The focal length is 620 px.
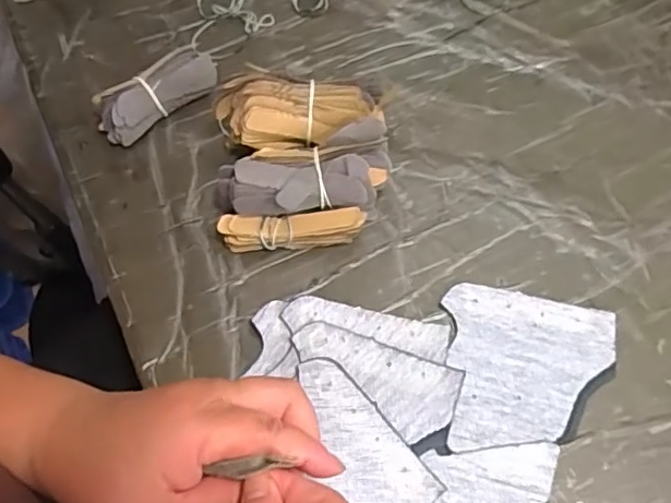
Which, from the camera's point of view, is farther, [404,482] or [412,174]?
[412,174]

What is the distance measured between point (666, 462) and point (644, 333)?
7.7cm

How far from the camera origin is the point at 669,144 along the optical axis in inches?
18.59

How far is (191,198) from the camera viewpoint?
1.496 feet

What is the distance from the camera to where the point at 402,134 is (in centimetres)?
48.7

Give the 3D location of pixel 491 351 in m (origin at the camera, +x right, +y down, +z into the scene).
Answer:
(0.097, 0.063, 0.401)

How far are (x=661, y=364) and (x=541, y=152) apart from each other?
0.169 meters

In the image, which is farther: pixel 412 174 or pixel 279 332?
pixel 412 174

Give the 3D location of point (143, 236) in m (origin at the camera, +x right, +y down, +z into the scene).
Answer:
(-0.140, -0.011, 0.443)

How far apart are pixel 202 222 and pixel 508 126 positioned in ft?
0.805

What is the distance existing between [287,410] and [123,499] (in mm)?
82

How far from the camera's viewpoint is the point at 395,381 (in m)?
0.381

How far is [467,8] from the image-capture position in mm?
546

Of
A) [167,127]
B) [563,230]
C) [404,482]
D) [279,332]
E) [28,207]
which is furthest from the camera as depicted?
[28,207]

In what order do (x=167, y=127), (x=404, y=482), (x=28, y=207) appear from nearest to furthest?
(x=404, y=482), (x=167, y=127), (x=28, y=207)

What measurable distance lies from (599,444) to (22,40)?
553mm

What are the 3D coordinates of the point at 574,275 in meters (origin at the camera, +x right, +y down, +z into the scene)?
(0.158, 0.016, 0.427)

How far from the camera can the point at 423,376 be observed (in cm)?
37.9

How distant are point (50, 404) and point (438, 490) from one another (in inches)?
8.37

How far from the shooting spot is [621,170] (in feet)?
1.520

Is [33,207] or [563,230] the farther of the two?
[33,207]

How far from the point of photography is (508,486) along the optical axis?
362 mm

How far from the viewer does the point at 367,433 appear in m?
0.366
